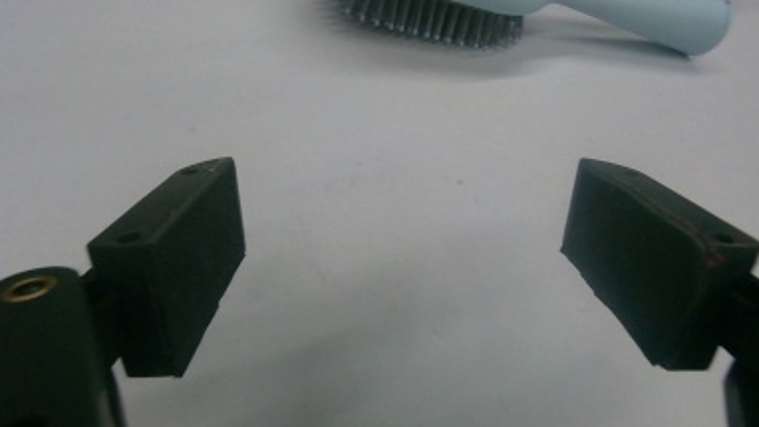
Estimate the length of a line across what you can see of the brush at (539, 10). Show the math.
Real span ≈ 20.9 cm
Edge pixels: (343, 3), (730, 17)
Span in pixels = √((730 - 343)² + (17 - 3)²) = 387 px
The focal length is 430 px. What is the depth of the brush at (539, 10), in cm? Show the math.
Distance = focal length · real span / span in pixels = 430 · 20.9 / 387 = 23.2 cm
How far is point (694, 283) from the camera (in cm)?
7.0
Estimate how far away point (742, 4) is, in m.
0.311
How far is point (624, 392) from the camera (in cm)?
13.1
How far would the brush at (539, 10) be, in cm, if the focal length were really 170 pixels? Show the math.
Distance = focal length · real span / span in pixels = 170 · 20.9 / 387 = 9.2 cm
